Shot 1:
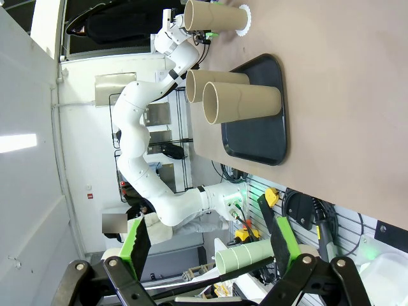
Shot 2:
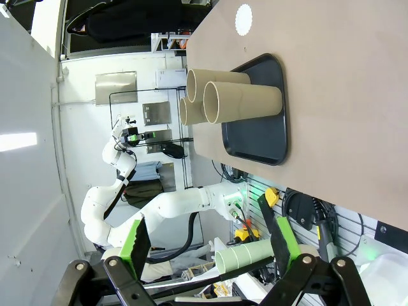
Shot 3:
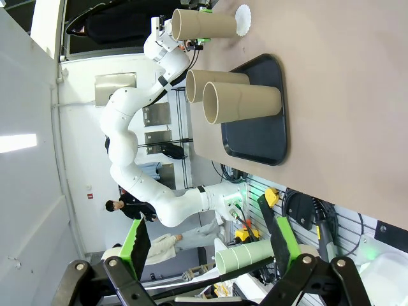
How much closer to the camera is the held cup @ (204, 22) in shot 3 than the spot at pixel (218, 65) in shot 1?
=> 0.26 metres
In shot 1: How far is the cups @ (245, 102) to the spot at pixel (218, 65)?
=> 0.40 metres
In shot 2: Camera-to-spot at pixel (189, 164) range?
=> 4.57 metres
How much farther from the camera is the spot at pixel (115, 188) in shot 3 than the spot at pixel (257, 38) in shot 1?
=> 3.65 metres
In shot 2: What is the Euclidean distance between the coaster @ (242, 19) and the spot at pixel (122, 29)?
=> 1.99 metres
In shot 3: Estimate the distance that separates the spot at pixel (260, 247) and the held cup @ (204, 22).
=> 0.70 metres
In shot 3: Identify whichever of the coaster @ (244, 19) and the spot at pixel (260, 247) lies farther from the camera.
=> the spot at pixel (260, 247)
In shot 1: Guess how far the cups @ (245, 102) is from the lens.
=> 0.44 metres
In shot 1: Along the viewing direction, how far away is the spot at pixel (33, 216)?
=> 2.31 metres
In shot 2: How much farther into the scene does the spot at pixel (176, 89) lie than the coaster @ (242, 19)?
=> 3.73 metres
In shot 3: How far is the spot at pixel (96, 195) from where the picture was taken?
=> 4.08 metres
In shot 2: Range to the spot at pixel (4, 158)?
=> 1.76 metres
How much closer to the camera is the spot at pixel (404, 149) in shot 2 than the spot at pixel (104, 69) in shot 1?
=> 3.67 metres
